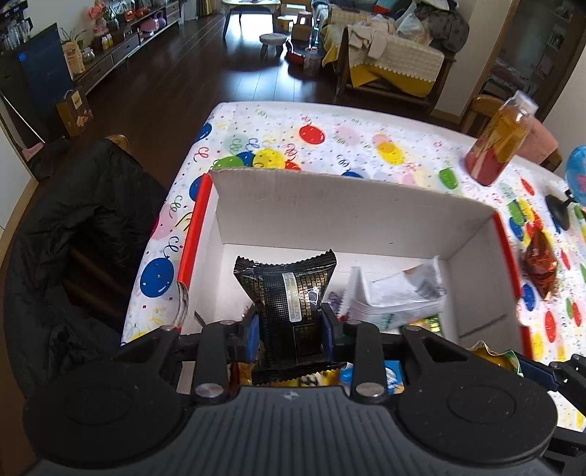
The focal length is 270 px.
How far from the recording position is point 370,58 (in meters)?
1.459

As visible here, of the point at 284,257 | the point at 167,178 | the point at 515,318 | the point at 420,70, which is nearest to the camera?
the point at 515,318

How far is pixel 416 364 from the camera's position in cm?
7.0

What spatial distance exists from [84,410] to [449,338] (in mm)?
316

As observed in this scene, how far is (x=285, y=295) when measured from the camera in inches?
5.37

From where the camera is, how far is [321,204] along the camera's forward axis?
233 mm

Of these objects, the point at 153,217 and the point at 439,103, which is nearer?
the point at 153,217

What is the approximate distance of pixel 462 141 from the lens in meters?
0.452

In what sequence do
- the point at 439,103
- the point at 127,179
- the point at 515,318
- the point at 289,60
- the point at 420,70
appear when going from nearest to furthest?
the point at 515,318
the point at 127,179
the point at 420,70
the point at 439,103
the point at 289,60

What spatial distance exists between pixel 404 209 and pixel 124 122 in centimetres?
195.8

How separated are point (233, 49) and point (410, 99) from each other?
180.2 cm

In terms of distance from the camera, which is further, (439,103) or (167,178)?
(439,103)

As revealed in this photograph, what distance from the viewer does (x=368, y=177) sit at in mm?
362

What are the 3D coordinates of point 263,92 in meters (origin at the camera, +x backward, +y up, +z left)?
(-1.784, 1.110, 0.195)

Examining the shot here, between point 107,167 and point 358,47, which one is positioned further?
point 358,47

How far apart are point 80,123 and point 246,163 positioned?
1.903 m

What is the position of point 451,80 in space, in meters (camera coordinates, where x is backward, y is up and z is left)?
(-1.549, 1.249, -1.230)

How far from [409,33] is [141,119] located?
6.437ft

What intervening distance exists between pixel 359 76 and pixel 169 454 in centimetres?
204.3

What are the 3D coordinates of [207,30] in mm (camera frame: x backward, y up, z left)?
(-2611, 2738, 1065)

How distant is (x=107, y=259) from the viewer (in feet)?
1.261

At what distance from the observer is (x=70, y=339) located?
23.0 centimetres

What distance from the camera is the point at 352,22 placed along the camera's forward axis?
1663 mm
